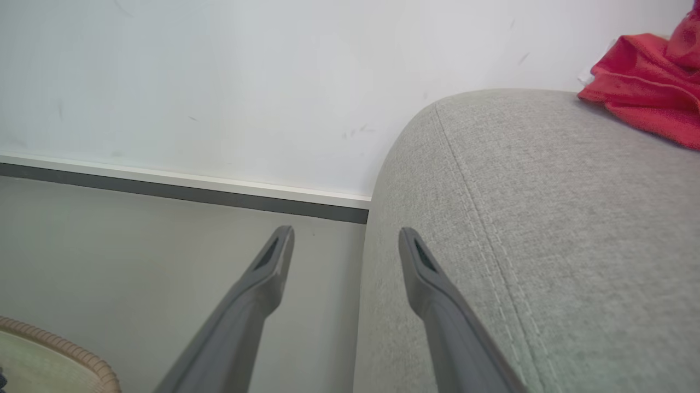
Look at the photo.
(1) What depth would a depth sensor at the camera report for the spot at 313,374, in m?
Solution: about 0.360m
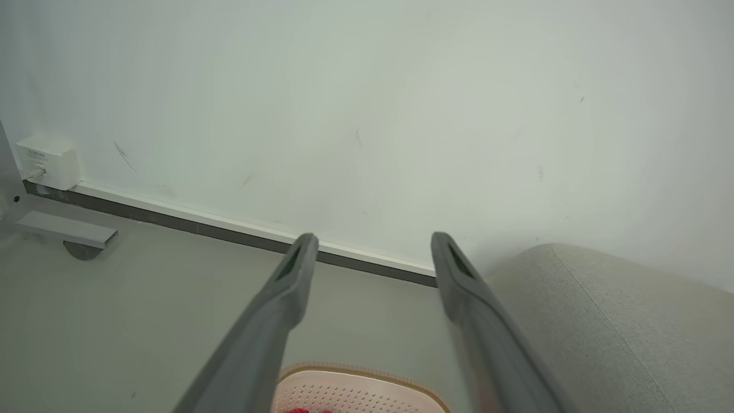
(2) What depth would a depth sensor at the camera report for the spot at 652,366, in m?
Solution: about 0.380m
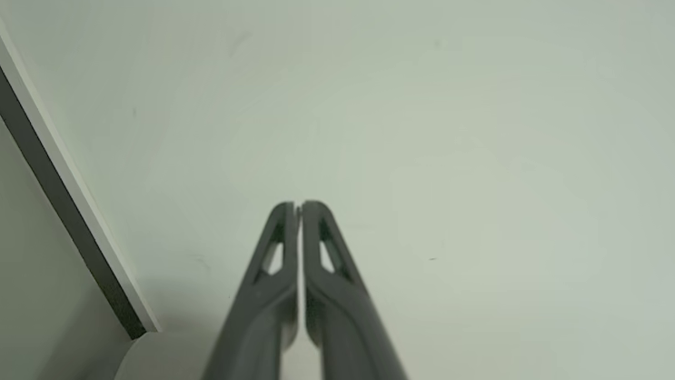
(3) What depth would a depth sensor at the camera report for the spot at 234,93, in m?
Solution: about 0.596m
